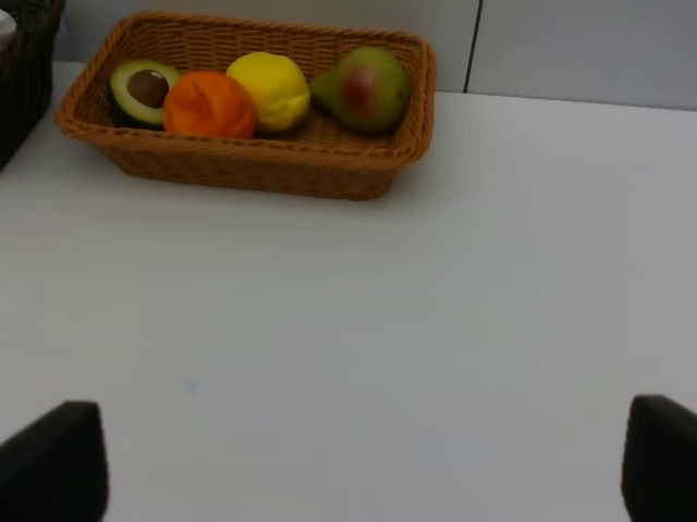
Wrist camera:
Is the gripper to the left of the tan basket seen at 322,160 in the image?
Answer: No.
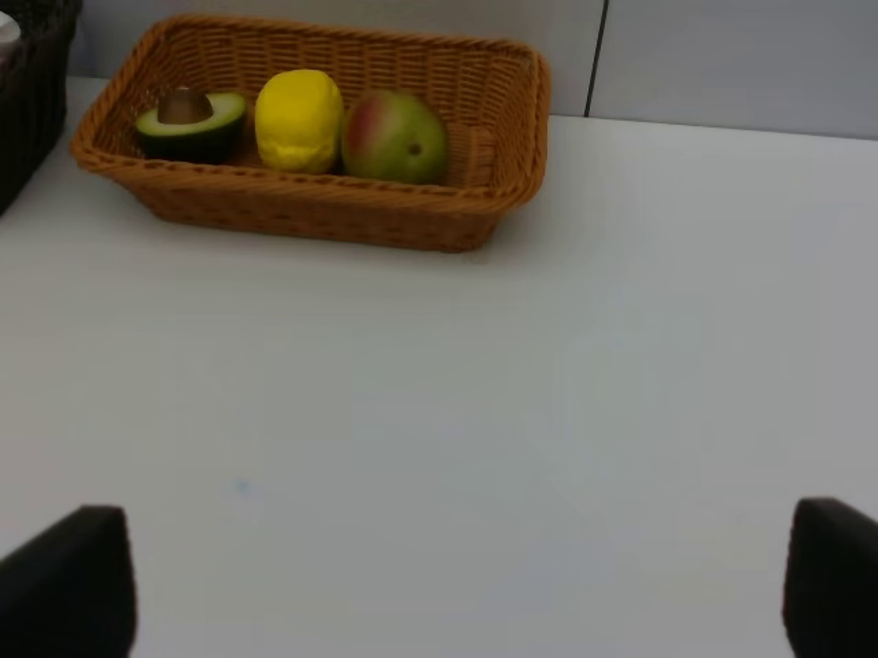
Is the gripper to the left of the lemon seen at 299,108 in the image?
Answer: No.
